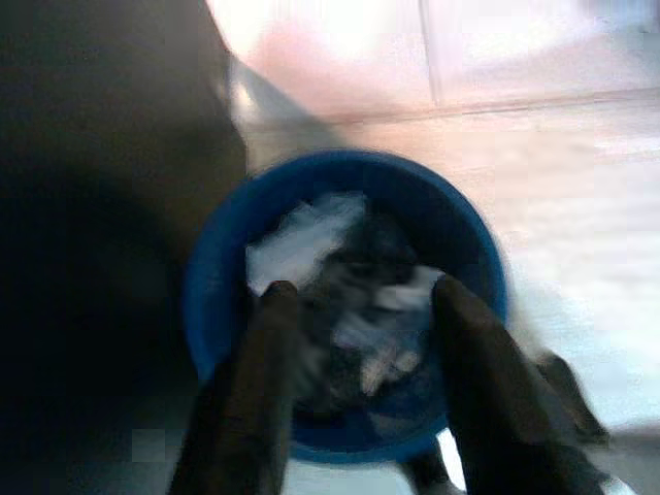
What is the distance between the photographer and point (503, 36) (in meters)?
0.69

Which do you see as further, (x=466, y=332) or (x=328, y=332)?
(x=328, y=332)

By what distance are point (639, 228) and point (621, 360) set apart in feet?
0.65

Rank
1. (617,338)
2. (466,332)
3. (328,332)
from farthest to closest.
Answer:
(617,338) > (328,332) > (466,332)

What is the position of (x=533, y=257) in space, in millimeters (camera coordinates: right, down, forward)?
(294, 17, 618)

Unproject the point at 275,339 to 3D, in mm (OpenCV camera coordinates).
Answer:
(-10, 17, 76)

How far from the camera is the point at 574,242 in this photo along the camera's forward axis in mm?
621

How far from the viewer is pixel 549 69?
67.7 cm

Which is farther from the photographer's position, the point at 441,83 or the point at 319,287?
the point at 441,83

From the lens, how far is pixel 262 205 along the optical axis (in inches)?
16.43

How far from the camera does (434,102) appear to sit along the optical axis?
2.199ft

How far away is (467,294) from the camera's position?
8.9 centimetres

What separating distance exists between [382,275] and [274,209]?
0.425 ft

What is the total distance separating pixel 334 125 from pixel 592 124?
0.40m

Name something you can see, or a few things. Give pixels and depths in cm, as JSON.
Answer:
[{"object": "trash", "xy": [340, 278], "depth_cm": 41.9}]

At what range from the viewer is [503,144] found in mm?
655

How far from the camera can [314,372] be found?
392 millimetres

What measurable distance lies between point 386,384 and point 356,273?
0.14 meters
